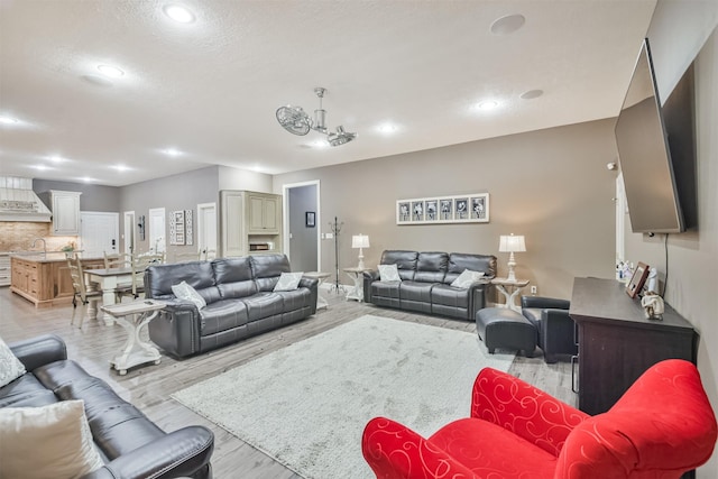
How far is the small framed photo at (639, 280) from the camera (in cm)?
213.1
